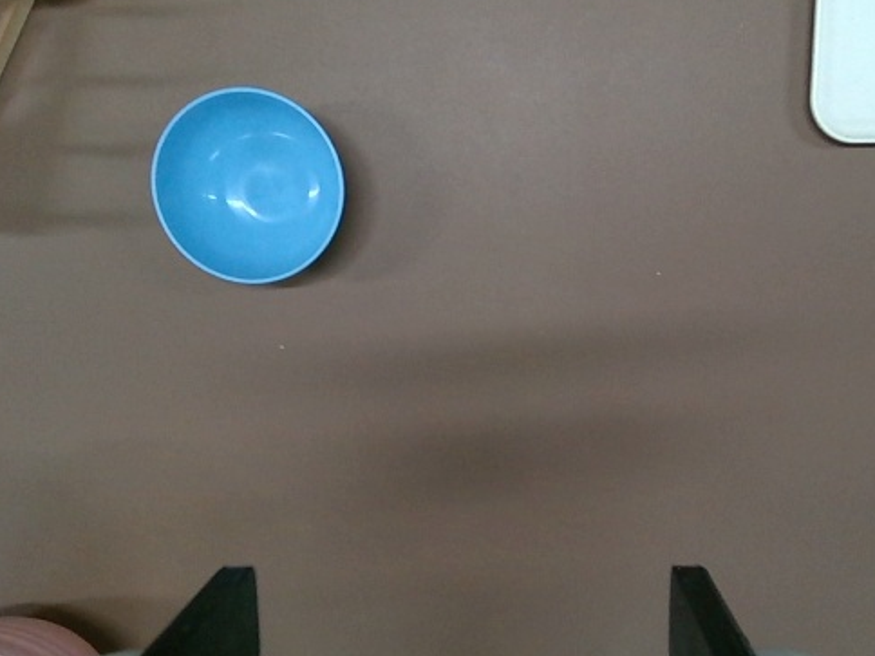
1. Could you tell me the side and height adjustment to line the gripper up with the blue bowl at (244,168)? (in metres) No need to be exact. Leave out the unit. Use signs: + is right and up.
[-0.19, 0.14]
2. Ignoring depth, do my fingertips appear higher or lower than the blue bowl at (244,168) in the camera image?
lower
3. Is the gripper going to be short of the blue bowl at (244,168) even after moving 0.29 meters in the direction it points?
yes
